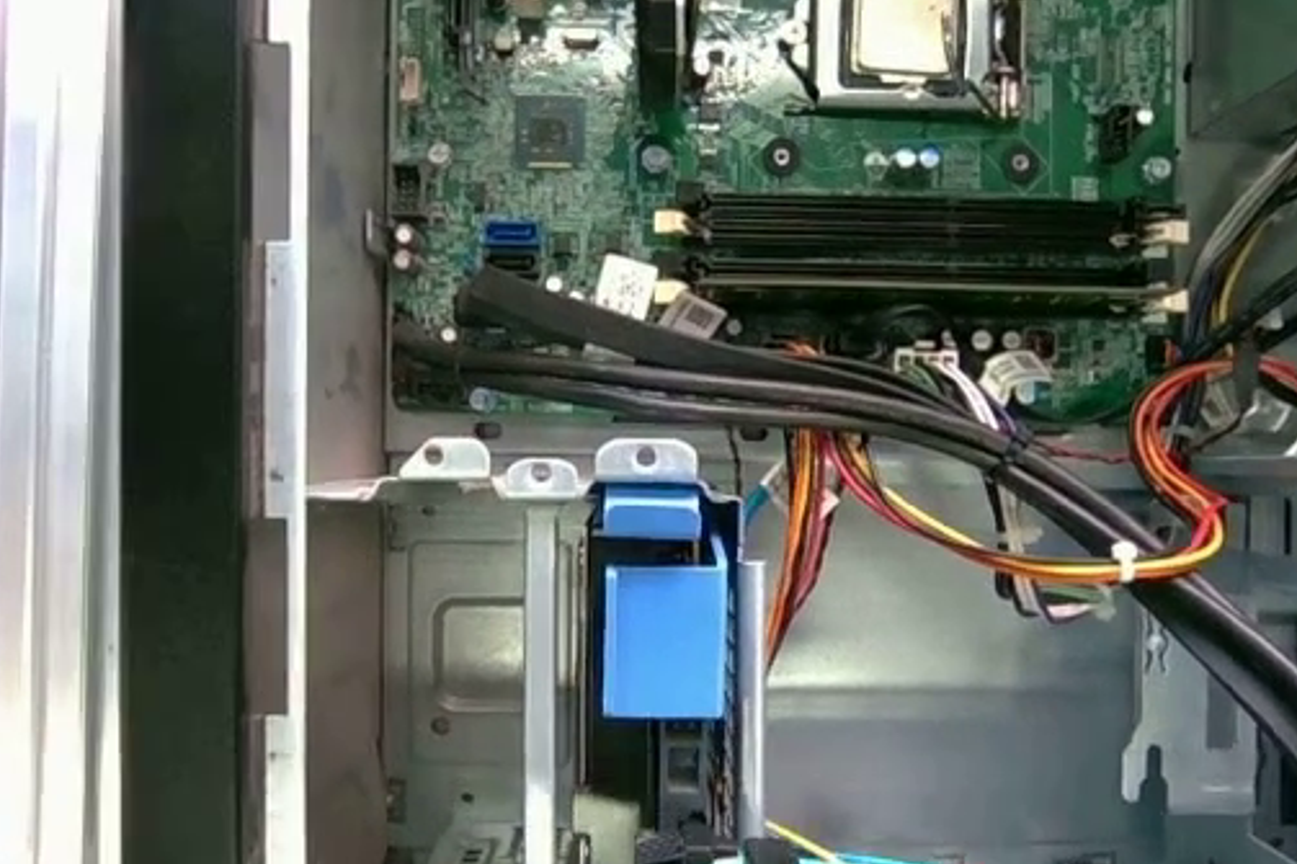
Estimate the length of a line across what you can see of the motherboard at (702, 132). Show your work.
True span ≈ 24.8 cm
Edge pixels: (393, 132), (1177, 132)
Apparent span = 1177 - 393 = 784 px
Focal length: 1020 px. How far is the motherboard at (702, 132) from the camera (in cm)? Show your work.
Depth = focal length · true span / apparent span = 1020 · 24.8 / 784 = 32.3 cm
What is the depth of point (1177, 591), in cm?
23.9
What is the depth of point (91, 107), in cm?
33.3
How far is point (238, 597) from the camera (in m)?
0.159
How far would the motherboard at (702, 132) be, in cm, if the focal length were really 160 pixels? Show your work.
Depth = focal length · true span / apparent span = 160 · 24.8 / 784 = 5.1 cm
